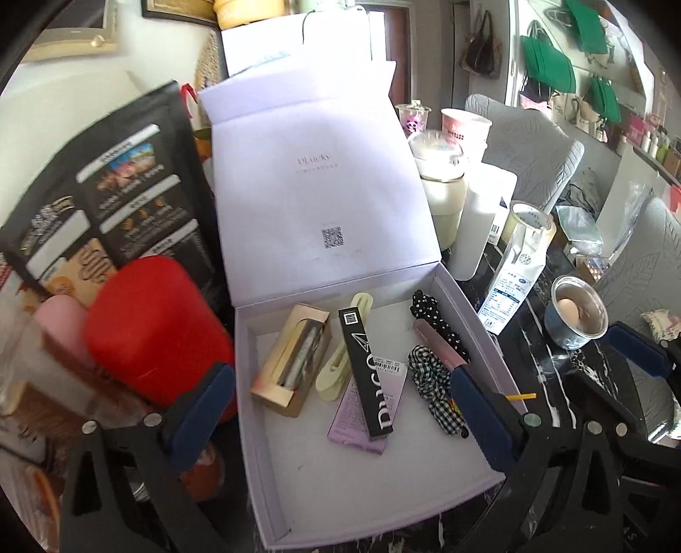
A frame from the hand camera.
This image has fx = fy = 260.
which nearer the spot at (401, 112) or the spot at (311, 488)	spot at (311, 488)
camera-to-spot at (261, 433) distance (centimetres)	20.3
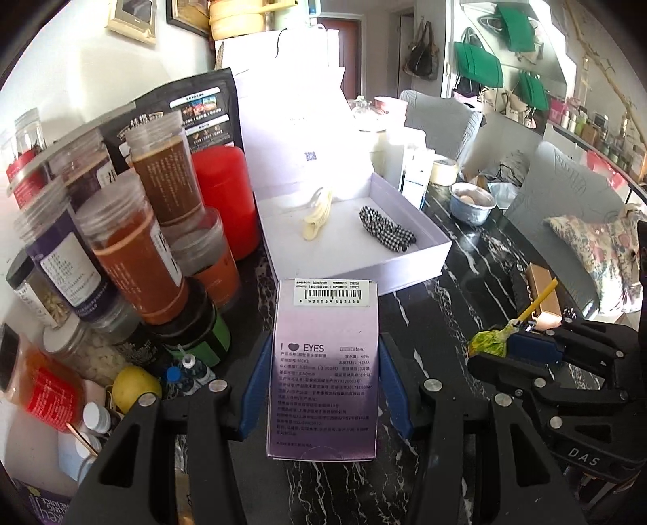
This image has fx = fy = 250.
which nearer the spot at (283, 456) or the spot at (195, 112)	spot at (283, 456)
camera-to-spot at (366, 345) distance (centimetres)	11.0
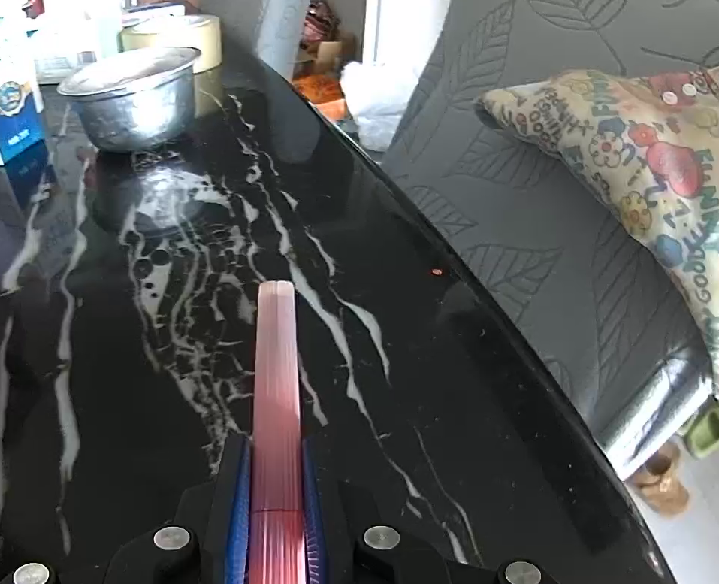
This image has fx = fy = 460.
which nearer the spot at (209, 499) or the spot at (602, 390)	spot at (209, 499)
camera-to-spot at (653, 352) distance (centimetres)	26.8
